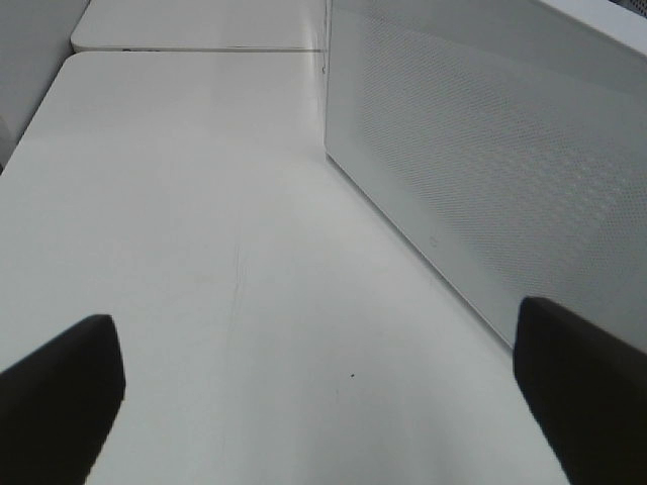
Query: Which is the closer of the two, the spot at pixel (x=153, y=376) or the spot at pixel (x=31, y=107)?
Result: The spot at pixel (x=153, y=376).
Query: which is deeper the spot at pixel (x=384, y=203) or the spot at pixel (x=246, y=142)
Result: The spot at pixel (x=246, y=142).
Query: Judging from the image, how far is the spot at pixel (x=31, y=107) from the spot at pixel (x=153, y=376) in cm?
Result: 41.2 cm.
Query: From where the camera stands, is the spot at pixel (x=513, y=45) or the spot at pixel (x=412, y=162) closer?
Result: The spot at pixel (x=513, y=45).
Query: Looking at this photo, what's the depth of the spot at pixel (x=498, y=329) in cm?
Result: 40.3 cm.
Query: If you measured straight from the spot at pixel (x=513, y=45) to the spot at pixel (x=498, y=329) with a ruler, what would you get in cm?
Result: 22.3 cm.
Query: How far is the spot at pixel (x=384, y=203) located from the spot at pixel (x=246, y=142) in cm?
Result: 18.7 cm.
